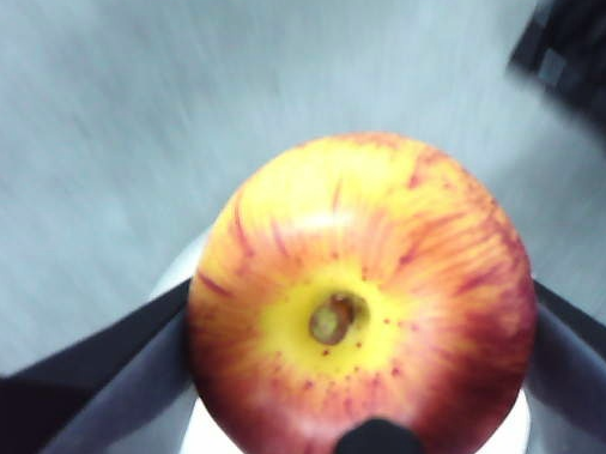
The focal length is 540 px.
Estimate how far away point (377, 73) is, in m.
0.330
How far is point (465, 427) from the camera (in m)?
0.108
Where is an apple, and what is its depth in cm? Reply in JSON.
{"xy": [363, 291], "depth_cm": 10.7}
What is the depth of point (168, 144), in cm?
32.7
